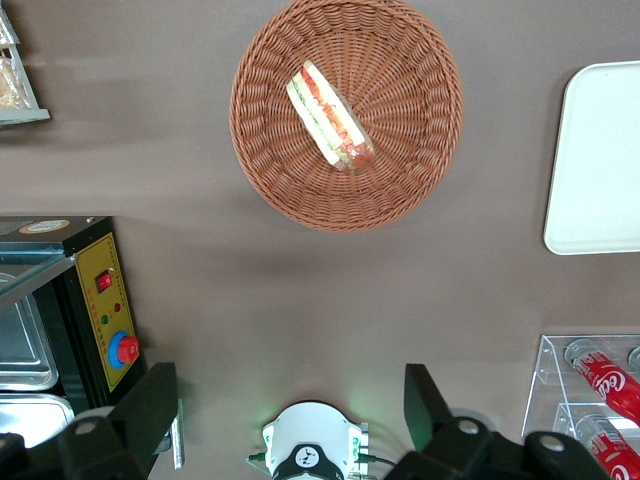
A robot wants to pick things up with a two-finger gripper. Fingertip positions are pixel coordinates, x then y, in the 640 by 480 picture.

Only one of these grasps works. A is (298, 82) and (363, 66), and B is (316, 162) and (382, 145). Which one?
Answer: B

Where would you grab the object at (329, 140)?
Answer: [[315, 161], [359, 103]]

